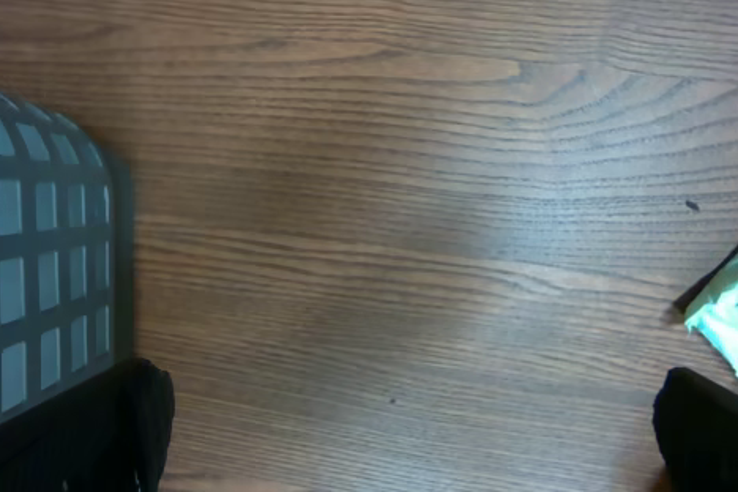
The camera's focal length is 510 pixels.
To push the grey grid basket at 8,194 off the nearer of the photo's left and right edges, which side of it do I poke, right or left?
right
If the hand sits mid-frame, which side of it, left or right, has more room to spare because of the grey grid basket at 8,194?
right
